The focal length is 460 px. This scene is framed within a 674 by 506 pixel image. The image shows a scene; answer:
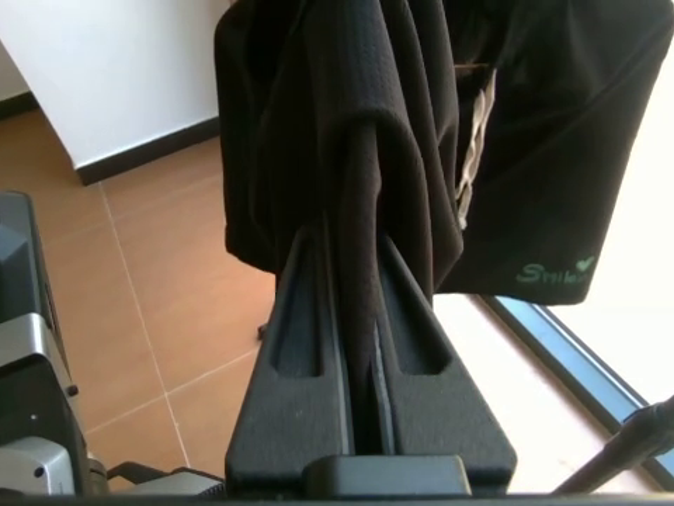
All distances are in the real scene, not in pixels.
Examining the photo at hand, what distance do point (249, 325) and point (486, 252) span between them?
978 millimetres

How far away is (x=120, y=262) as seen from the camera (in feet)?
5.381

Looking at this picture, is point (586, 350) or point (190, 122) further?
point (190, 122)

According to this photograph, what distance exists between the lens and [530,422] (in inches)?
46.48

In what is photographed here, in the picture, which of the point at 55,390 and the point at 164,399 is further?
the point at 164,399

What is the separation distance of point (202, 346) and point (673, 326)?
1.264 metres

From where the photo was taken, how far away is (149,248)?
1.675 metres

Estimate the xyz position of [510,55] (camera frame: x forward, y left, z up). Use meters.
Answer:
(0.406, -0.150, 0.171)

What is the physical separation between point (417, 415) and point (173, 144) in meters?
2.162

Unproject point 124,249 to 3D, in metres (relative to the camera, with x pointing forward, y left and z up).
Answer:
(1.681, 0.817, 0.010)

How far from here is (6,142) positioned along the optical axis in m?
2.239

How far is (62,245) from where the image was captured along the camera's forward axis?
5.665 ft

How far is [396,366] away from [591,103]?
441mm

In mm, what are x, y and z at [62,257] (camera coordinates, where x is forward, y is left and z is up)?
(1682, 1068, -21)

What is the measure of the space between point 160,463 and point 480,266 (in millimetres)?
1021

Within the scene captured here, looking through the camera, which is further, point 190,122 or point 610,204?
point 190,122

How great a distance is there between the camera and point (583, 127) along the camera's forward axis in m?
0.454

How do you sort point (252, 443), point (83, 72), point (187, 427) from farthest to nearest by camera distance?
point (83, 72)
point (187, 427)
point (252, 443)

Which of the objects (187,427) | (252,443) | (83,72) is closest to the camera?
(252,443)

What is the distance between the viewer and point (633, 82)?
0.418 metres

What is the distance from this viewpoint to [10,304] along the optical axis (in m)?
0.428

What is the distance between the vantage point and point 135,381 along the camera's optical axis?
1.330 meters

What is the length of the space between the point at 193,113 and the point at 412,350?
2155 mm
